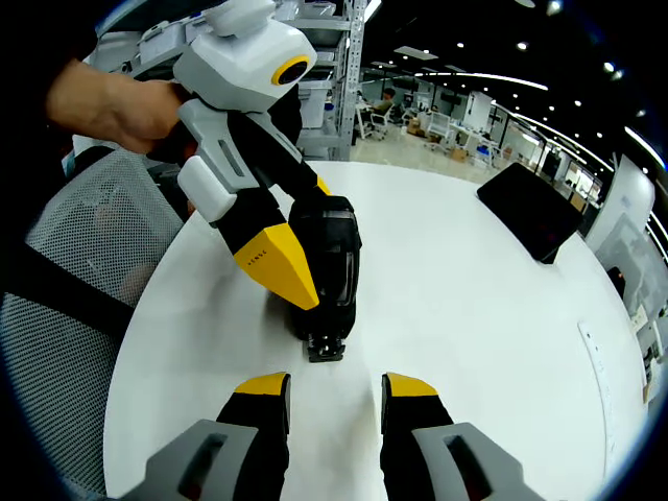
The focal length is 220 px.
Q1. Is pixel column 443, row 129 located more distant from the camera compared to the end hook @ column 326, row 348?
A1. yes

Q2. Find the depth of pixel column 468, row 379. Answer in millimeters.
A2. Its depth is about 140 mm.

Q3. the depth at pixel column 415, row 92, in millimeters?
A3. Roughly 3682 mm from the viewpoint.

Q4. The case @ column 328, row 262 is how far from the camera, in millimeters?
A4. It's roughly 123 mm from the lens.

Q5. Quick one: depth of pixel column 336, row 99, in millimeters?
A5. That's 1006 mm.

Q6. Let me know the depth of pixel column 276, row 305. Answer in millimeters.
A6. Around 183 mm.

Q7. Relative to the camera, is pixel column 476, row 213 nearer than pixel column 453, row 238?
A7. no

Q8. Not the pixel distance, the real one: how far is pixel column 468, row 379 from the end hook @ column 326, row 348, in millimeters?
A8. Approximately 120 mm.

